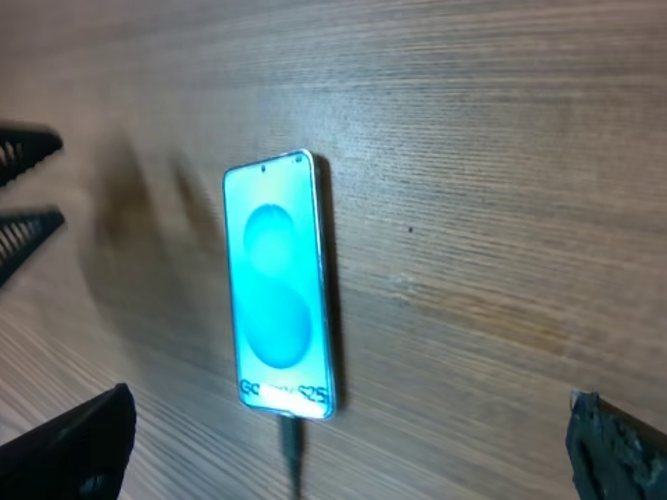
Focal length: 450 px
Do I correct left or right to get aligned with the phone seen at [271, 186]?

left

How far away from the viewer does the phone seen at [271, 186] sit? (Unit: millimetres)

253 mm

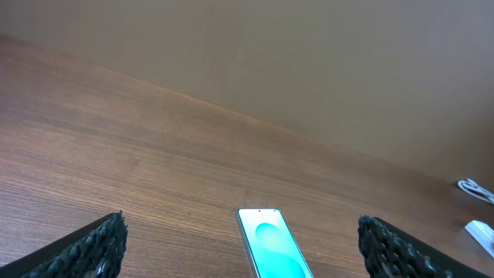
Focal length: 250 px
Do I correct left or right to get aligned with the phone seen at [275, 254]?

right

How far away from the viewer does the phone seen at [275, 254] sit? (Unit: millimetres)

298 mm

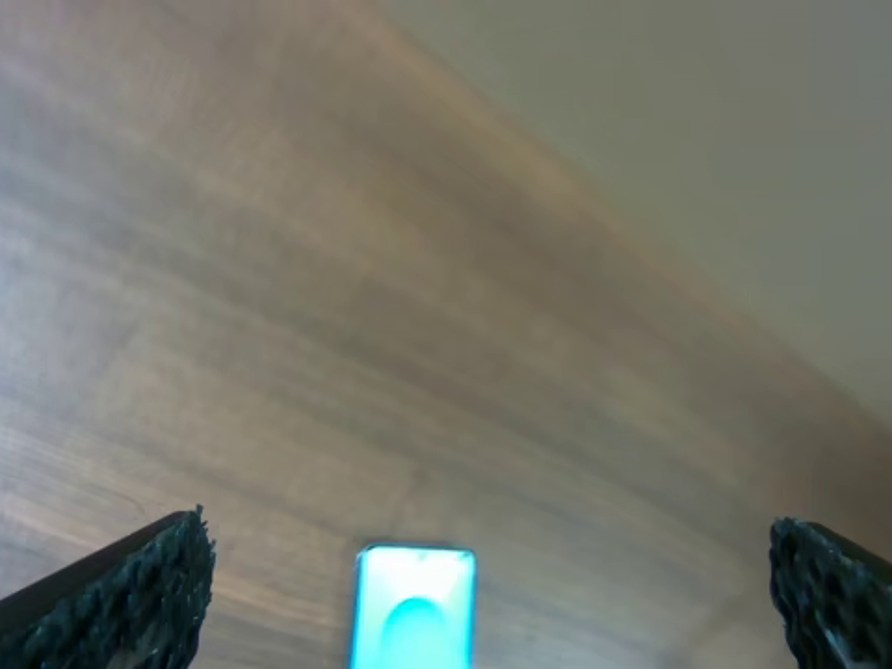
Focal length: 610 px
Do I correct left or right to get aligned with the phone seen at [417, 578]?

left

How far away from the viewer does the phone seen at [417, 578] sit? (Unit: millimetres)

324 mm

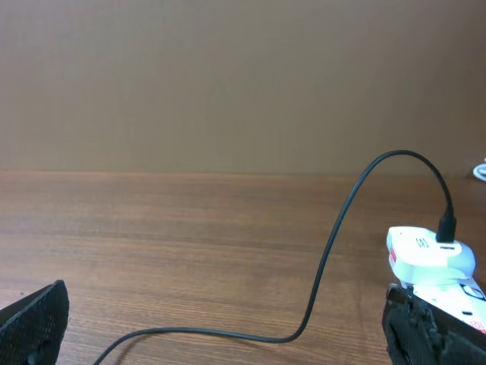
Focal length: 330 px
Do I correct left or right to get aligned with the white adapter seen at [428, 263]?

right

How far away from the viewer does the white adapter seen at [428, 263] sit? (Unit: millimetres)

301 mm

